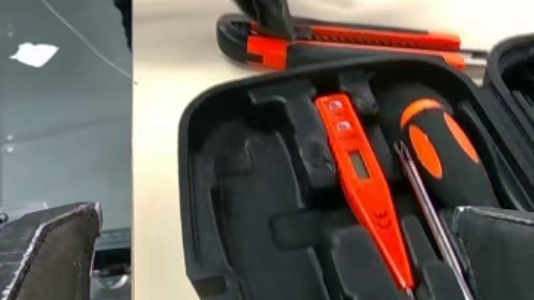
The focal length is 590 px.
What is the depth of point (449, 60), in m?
0.306
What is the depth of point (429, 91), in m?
0.277
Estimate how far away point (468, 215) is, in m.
0.100
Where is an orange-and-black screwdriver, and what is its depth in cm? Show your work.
Position in the image: (417, 119)
Endpoints: (417, 162), (464, 133)
Size in pixels = sqrt((464 - 417)^2 + (162 - 133)^2) = 55 px
True size: about 2.3 cm
Depth = focal length * true size / size in pixels = 590 * 2.3 / 55 = 24.7 cm
